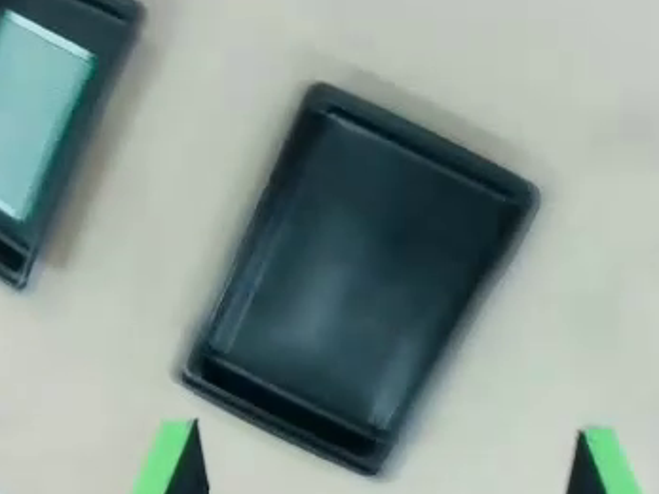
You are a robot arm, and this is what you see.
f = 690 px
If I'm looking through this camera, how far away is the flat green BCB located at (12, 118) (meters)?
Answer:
Approx. 0.410 m.
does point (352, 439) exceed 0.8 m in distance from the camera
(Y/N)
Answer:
N.
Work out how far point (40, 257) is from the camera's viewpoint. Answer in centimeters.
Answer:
Approx. 39.4 cm.
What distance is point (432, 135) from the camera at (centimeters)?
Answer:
Approx. 34.2 cm.
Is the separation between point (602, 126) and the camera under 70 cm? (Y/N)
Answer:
Y.
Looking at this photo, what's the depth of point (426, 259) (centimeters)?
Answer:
Approx. 38.2 cm.
